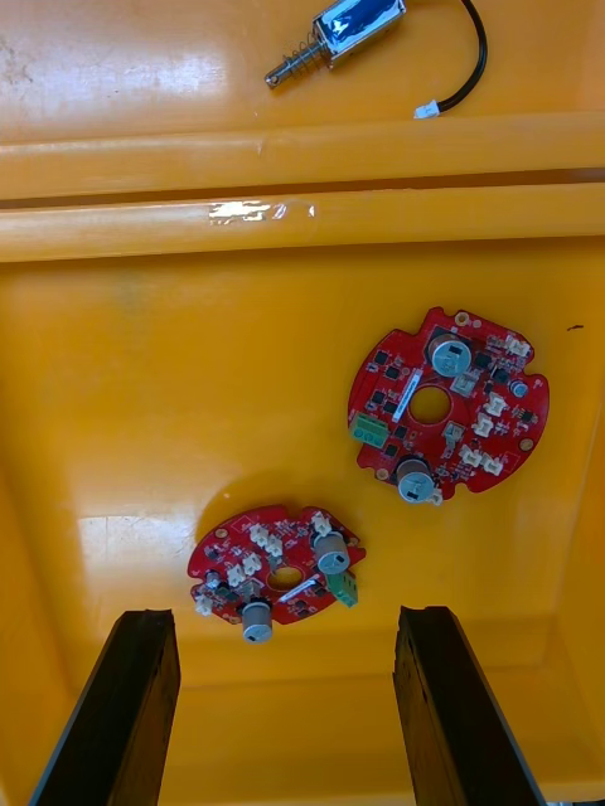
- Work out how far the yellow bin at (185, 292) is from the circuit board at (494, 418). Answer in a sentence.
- The yellow bin at (185, 292) and the circuit board at (494, 418) are 15.1 cm apart.
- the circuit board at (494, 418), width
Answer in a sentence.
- The real width of the circuit board at (494, 418) is roughly 9.1 cm.
